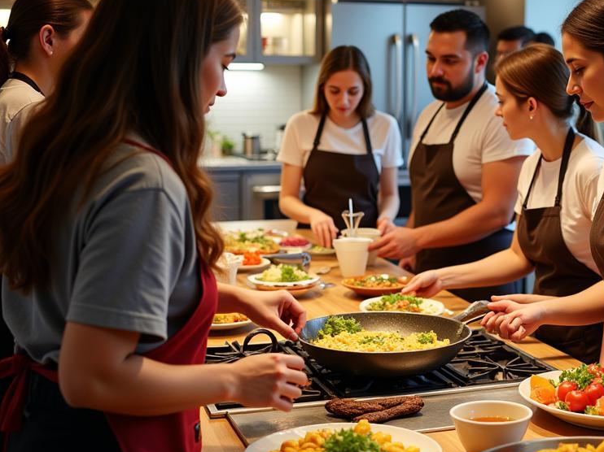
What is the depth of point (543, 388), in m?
1.989
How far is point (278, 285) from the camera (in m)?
3.236
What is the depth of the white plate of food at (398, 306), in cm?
277.5
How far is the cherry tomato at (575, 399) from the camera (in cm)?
190.5
